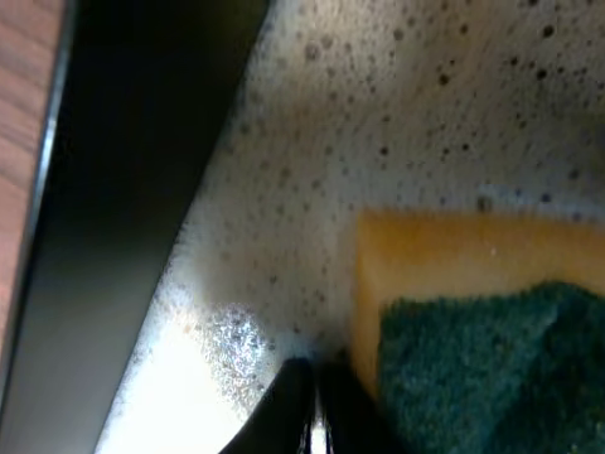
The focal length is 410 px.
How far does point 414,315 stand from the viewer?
0.071m

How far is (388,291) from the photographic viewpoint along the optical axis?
7.4 cm

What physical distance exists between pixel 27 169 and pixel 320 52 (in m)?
0.064

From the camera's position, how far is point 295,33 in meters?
0.065

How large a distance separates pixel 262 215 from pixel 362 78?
0.030 m

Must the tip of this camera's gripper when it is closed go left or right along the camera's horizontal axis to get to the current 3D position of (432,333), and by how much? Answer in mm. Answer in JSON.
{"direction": "right", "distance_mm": 20}

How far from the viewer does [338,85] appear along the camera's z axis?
0.220ft

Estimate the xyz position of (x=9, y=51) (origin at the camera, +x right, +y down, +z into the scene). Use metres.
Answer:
(-0.053, -0.032, 0.076)

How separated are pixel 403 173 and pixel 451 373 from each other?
1.41 inches

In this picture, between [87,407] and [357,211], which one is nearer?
[357,211]

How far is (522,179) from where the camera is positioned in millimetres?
68

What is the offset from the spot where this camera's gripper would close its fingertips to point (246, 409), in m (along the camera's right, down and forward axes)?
(-0.016, 0.009, 0.001)

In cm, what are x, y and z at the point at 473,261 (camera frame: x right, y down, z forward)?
(3.0, 0.6, 7.1)

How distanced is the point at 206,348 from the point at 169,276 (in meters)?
0.018

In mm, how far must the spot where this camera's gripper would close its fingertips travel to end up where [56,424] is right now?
67

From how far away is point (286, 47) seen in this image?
0.066 m

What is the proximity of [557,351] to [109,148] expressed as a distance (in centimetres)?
8.5

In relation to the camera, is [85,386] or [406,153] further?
[85,386]

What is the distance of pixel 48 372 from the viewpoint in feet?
0.319

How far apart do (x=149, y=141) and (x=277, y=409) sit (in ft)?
0.167

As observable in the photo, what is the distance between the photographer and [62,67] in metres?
0.070

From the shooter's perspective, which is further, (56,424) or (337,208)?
(56,424)

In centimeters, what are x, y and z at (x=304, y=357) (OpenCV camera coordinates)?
(0.1, 2.8, 8.8)

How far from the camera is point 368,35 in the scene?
63mm
